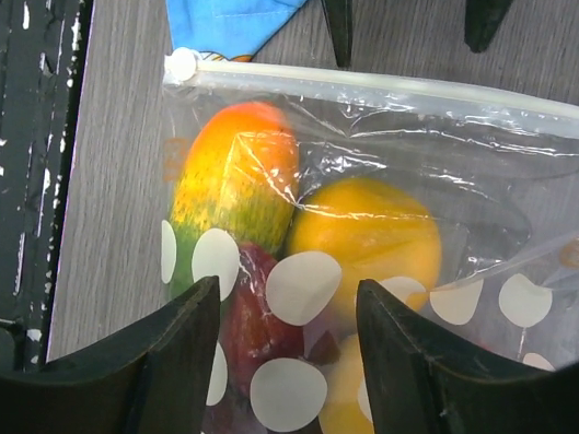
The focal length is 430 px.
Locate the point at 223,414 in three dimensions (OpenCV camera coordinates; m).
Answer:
(-0.026, 0.077, 0.164)

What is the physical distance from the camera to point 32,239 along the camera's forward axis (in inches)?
10.18

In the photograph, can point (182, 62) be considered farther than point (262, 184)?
Yes

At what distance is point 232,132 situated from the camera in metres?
0.186

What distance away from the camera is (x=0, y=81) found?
0.826ft

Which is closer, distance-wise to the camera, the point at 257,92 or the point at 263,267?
the point at 263,267

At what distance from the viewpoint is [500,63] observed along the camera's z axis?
0.769 feet

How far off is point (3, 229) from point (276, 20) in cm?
20.2

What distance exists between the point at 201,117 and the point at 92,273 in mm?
115

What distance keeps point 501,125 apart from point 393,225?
0.179 feet

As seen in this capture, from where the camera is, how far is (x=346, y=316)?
0.159 meters

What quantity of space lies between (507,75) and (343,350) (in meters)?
0.178

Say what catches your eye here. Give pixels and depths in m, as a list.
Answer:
- bag (408, 242): 0.174 m

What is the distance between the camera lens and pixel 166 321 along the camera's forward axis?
0.101 metres

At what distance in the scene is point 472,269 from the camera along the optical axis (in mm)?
179

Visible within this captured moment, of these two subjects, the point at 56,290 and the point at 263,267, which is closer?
the point at 263,267

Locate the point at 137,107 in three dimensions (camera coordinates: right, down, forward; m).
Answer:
(-0.087, -0.062, 0.248)

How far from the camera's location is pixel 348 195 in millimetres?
187
